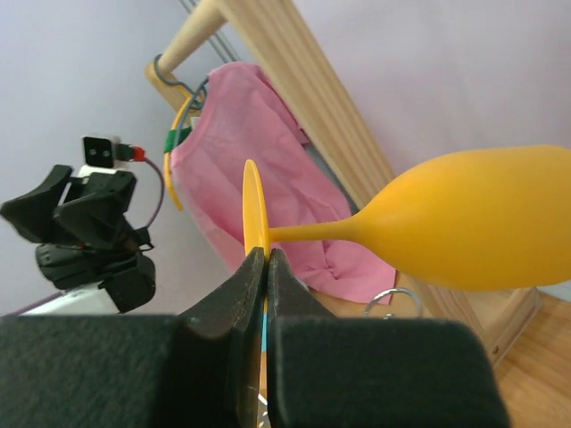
Q: Say the depth of point (532, 28). Use a full sentence.
A: In this image, the depth of point (532, 28) is roughly 304 mm.
Q: how far is it point (551, 95) to point (304, 80)
Tell me briefly.
A: Straight-line distance, point (551, 95) to point (304, 80): 247 mm.
Q: So how far away from us is point (416, 19) in this picture? Use a full sentence.
A: From the lens, point (416, 19) is about 386 mm away.
Q: From the camera's point of view, how much farther is point (551, 95) than point (304, 80)? Use a full sentence.
A: Along the viewing axis, point (551, 95) lies beyond point (304, 80) by 49 mm.
